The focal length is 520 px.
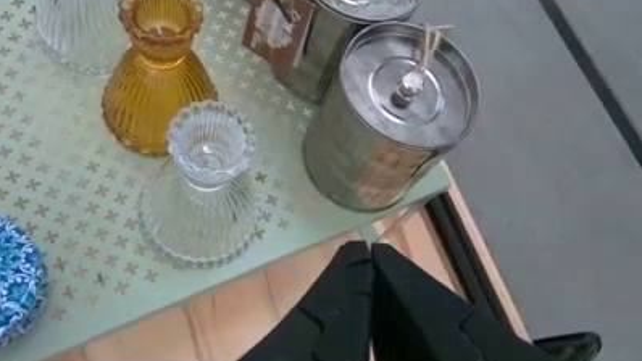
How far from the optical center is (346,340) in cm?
6.5

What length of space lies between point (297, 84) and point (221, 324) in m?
0.212

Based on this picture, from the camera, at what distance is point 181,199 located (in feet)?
0.833

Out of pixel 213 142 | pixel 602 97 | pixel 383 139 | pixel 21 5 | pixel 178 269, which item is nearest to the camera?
pixel 213 142

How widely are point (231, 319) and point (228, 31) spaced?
23.1 centimetres

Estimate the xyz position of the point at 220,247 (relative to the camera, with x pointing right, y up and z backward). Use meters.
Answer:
(-0.055, -0.036, -0.283)

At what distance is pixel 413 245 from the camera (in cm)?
50.1

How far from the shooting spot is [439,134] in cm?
26.9

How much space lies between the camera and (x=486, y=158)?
1.612m

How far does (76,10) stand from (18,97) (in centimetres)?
6.2

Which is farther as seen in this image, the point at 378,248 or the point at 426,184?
the point at 426,184

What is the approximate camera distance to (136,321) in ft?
0.902

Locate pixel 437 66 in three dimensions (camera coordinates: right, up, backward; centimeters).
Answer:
(6.4, 6.3, -28.5)

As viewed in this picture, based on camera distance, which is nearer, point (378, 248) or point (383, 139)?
point (378, 248)

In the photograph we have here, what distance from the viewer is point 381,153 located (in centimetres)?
26.5

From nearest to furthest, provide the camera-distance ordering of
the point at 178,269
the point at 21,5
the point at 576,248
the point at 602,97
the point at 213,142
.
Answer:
1. the point at 213,142
2. the point at 178,269
3. the point at 21,5
4. the point at 576,248
5. the point at 602,97

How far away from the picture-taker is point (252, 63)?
35.3 centimetres

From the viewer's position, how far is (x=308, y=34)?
0.971 ft

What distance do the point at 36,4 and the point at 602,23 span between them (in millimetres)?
2220

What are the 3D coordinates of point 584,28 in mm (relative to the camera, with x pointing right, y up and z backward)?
(1027, 594, -2007)

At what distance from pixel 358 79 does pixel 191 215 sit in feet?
0.358

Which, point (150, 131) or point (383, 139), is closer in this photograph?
point (383, 139)
